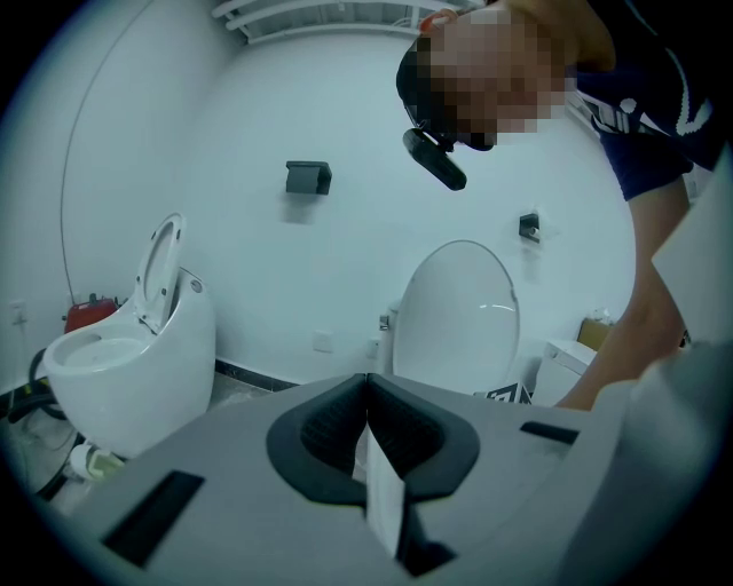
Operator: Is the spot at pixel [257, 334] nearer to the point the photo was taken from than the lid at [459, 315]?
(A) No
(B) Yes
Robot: (A)
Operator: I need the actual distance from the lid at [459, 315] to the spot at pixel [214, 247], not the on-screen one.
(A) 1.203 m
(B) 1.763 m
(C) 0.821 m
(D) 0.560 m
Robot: (A)
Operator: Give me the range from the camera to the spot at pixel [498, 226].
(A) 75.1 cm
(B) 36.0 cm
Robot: (A)
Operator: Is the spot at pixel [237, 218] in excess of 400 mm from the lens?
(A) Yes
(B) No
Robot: (A)
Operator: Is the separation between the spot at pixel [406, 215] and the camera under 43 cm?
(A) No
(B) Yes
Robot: (A)
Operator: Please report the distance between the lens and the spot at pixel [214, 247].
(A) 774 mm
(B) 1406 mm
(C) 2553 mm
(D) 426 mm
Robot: (A)
